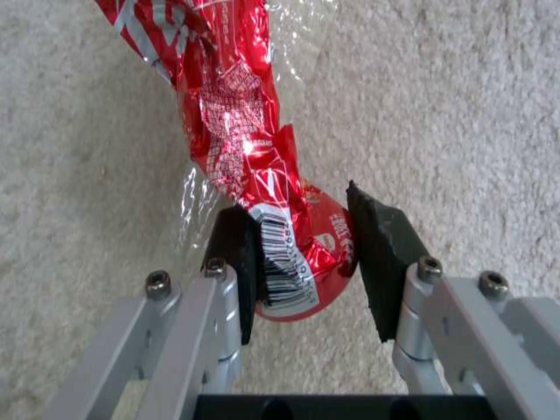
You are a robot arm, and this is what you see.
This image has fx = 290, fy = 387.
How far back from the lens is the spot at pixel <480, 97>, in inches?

Its depth is about 6.2 in.

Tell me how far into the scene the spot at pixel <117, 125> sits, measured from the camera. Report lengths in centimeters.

I'd say 13.4 cm.

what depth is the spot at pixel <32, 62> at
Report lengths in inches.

Somewhere near 5.1 in.

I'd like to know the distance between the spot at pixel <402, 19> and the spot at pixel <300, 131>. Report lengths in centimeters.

The distance is about 7.3 cm.

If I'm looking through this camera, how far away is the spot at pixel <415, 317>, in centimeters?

8.5 cm.

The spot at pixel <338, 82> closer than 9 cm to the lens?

No.

